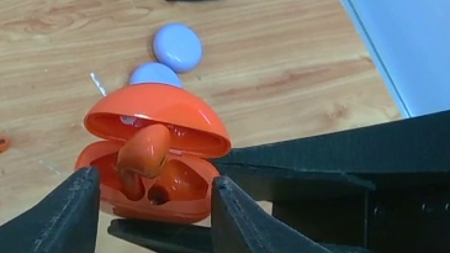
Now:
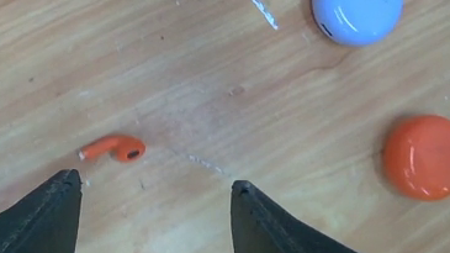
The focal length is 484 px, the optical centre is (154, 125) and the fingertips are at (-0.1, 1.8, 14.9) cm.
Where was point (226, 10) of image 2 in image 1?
[75, 80]
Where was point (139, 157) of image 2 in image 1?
[5, 153]
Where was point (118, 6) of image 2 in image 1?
[8, 64]
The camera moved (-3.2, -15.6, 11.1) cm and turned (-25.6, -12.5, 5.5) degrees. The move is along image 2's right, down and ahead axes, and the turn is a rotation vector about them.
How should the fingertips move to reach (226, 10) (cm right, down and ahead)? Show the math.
Same point in image 1: (75, 80)
Lens distortion: small
Without the rotation = (75, 80) rotated by (25.6, 12.5, -5.5) degrees = (163, -159)
Shift in y = -159 - 10 = -169 px
Pixels from centre = -159 - 125 = -284 px
Depth = (focal length * move down - pixels from centre * move ahead) / shift = (484 * (-15.6) - (-284) * 11.1) / (-169) = (-7550.4 - (-3152.4)) / (-169) = -4398 / (-169) = 26.0 cm
Right of the camera = (x - centre x) * depth / focal length = (226 - 154) * 26.0 / 484 = 3.9 cm
Down from the camera = (y - centre y) * depth / focal length = (10 - 125) * 26.0 / 484 = -6.2 cm
From the fingertips = (right, down, depth) - fingertips = (3.9, -6.2, 26.0) - (-0.1, 1.8, 14.9) = (4.0, -8.0, 11.1) cm
Between the fingers? no
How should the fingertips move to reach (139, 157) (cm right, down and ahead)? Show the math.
Same point in image 1: (5, 153)
Lens distortion: small
Without the rotation = (5, 153) rotated by (25.6, 12.5, -5.5) degrees = (103, -60)
Shift in y = -60 - 157 = -217 px
Pixels from centre = -60 - 125 = -185 px
Depth = (focal length * move down - pixels from centre * move ahead) / shift = (484 * (-15.6) - (-185) * 11.1) / (-217) = (-7550.4 - (-2053.5)) / (-217) = -5496.9 / (-217) = 25.3 cm
Right of the camera = (x - centre x) * depth / focal length = (139 - 154) * 25.3 / 484 = -0.8 cm
Down from the camera = (y - centre y) * depth / focal length = (157 - 125) * 25.3 / 484 = 1.7 cm
From the fingertips = (right, down, depth) - fingertips = (-0.8, 1.7, 25.3) - (-0.1, 1.8, 14.9) = (-0.7, -0.1, 10.4) cm
Between the fingers? no
